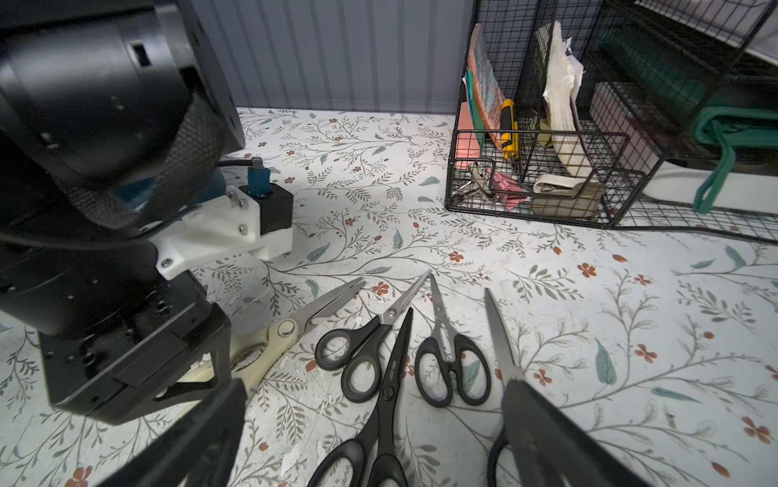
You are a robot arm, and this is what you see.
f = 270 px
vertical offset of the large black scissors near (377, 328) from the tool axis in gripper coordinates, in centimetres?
down by 9.9 centimetres
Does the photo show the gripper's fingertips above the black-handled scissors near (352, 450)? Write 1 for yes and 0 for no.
1
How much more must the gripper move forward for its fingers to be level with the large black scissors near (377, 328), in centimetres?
13.3 centimetres
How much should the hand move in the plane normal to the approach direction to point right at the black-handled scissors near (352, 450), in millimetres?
left by 19 millimetres, then down by 127 millimetres
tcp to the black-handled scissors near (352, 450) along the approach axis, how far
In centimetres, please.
4.9 centimetres
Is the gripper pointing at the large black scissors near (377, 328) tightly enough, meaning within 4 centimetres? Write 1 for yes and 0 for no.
0
